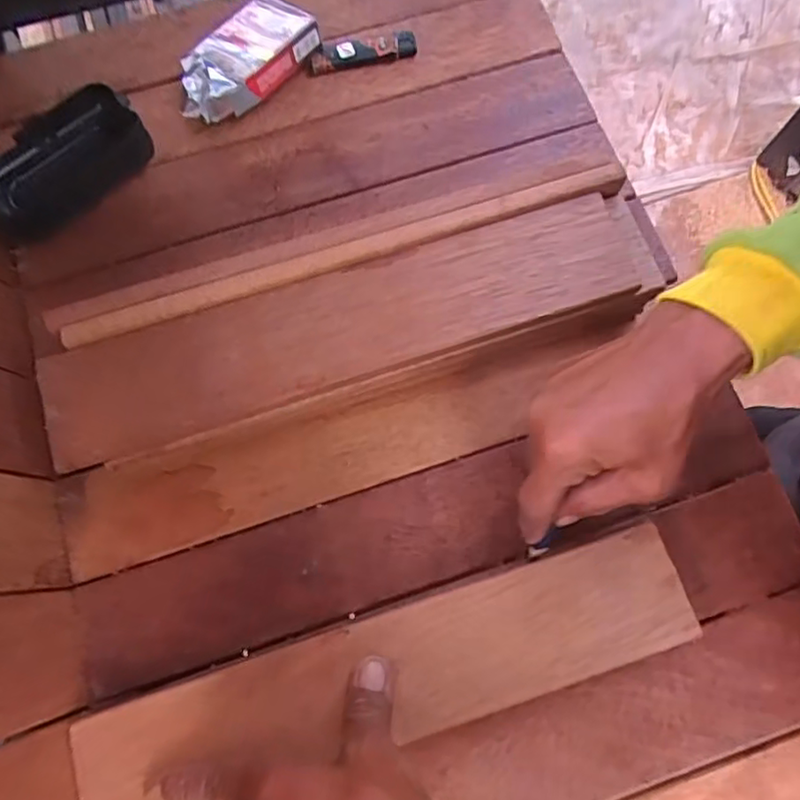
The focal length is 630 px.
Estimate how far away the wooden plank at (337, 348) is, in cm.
35.1
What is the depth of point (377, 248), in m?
0.352
